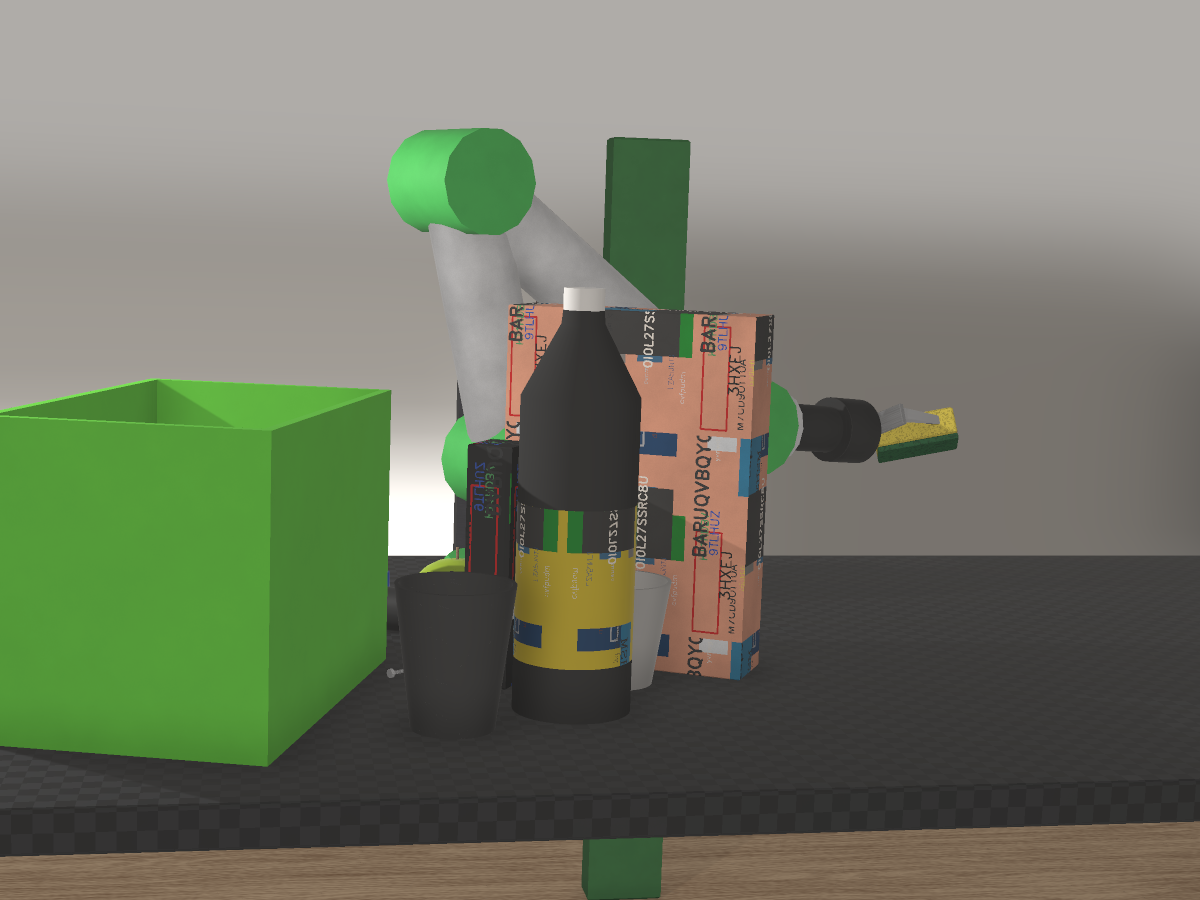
the bottle @ [576, 524] depth estimate: 1.28 metres
the point at [155, 504] vs the sponge @ [919, 438] closest: the point at [155, 504]
the point at [387, 648] vs the point at [262, 645] closest: the point at [262, 645]
the point at [675, 302] distance to camera: 3.26 metres
the point at [622, 879] distance from lens: 3.39 metres
